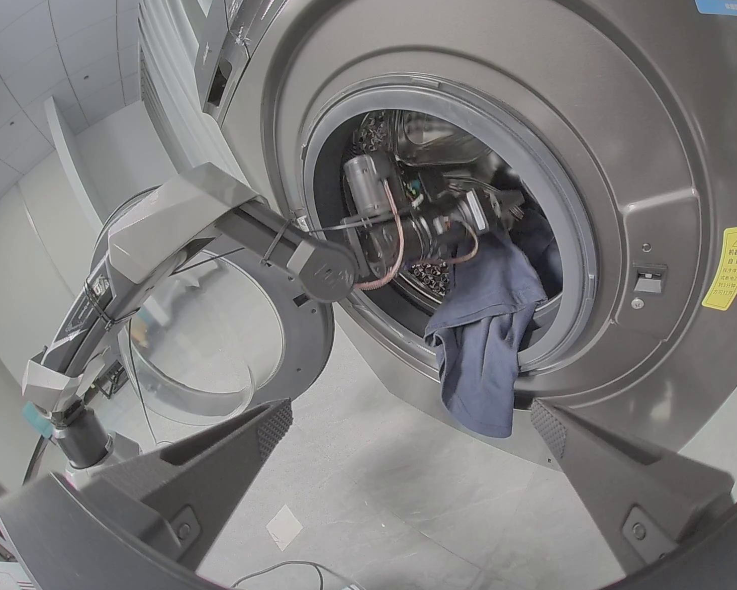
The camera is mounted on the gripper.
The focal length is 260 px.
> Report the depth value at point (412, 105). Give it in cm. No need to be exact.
14 cm.
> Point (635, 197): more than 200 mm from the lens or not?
Nope.
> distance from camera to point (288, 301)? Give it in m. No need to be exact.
0.40 m.
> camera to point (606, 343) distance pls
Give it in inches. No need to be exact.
6 in.
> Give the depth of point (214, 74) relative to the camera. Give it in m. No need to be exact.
0.24 m.
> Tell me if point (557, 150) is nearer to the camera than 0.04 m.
Nope.
